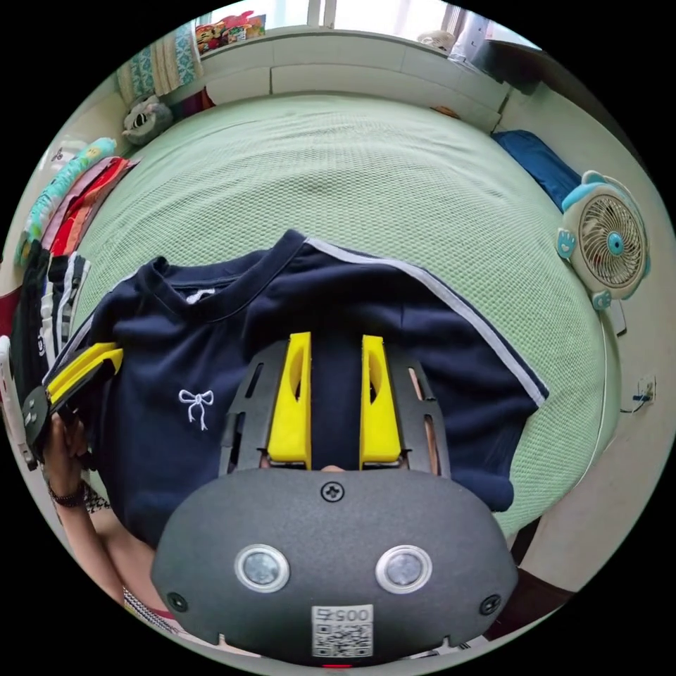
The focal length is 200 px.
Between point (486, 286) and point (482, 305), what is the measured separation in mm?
32

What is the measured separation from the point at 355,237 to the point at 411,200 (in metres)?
0.12

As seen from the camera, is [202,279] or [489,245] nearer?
[202,279]

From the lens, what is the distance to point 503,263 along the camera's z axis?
216 millimetres

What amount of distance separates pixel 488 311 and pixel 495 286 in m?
0.04

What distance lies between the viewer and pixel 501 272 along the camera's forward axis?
210mm

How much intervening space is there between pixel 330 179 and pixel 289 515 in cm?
35.6

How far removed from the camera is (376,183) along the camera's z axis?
0.24 m

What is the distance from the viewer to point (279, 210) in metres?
0.22

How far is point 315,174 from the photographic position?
9.31 inches

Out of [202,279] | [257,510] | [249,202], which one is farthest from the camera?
[249,202]

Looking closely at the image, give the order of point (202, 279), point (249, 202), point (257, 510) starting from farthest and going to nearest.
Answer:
point (249, 202) > point (202, 279) > point (257, 510)

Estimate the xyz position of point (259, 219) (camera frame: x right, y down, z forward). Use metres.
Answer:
(-0.105, -0.160, 0.212)

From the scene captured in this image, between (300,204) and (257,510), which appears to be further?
(300,204)

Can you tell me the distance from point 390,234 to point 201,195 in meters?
0.32

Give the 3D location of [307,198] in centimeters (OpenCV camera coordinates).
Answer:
(-4.6, -20.0, 22.7)

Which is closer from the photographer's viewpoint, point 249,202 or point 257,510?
point 257,510

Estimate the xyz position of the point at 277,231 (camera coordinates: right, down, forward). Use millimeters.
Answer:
(-76, -135, 208)

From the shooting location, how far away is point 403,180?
0.25 metres

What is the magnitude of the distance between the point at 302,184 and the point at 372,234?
0.14 metres

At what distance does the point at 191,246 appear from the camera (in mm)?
200

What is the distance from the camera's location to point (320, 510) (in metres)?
0.05

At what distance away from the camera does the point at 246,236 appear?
0.673 feet
